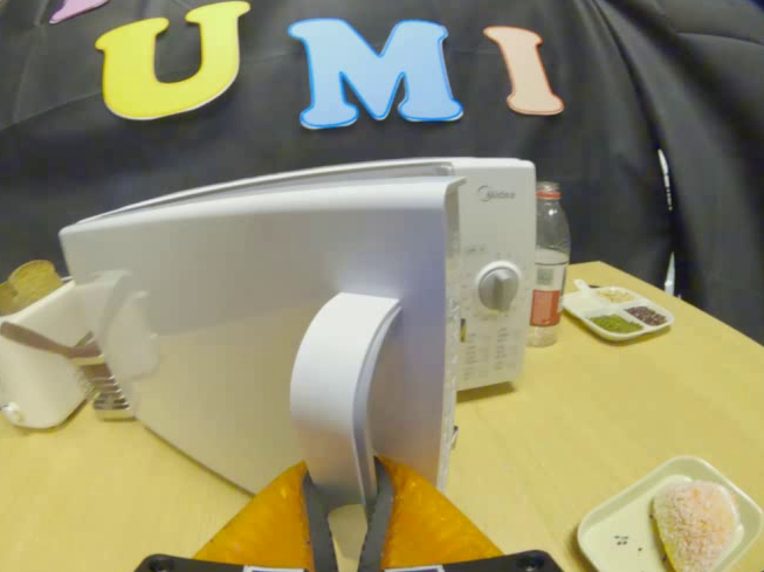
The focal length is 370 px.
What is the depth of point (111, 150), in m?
0.613
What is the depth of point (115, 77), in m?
0.541
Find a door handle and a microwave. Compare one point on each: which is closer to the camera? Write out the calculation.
Door handle: at (342, 393), depth: about 10.1 cm
Microwave: at (302, 287), depth: about 13.0 cm
Comparison: 10.1 < 13.0
Answer: door handle
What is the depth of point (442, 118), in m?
0.775
